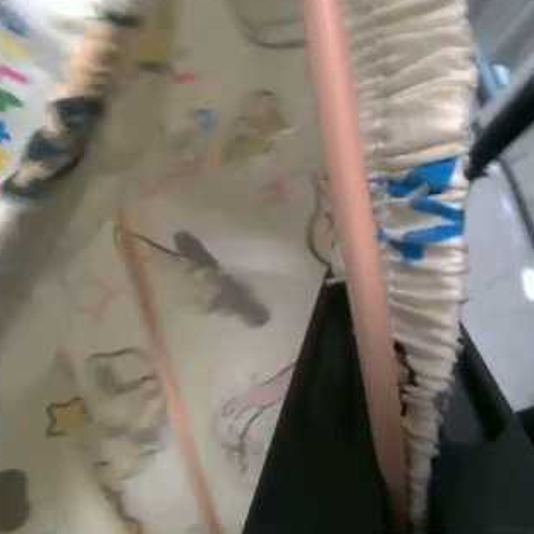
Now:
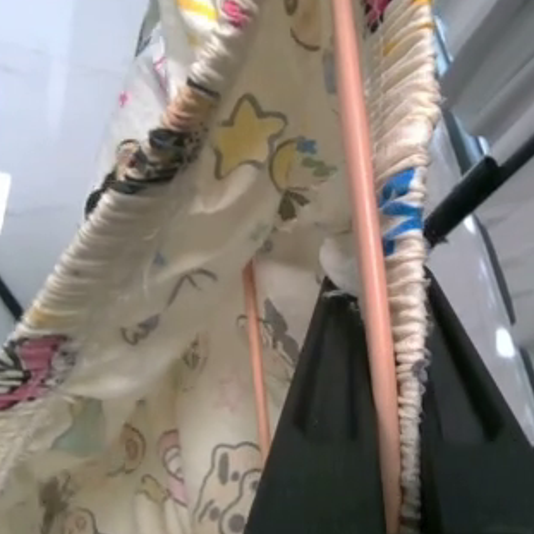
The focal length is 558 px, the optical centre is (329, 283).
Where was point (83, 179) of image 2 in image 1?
hidden
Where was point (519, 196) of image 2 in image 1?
out of view
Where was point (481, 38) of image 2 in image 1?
out of view
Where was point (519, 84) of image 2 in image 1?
out of view
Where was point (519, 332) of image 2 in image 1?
out of view
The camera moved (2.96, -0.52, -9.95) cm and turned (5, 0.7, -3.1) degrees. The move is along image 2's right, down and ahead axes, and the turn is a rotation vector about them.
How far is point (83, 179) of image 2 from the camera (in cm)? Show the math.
Match in image 1: hidden, so can't triangulate
Depth ≈ 130.0 cm
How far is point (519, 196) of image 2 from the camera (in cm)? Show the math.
Match in image 1: out of view, so can't triangulate
Depth ≈ 177.7 cm
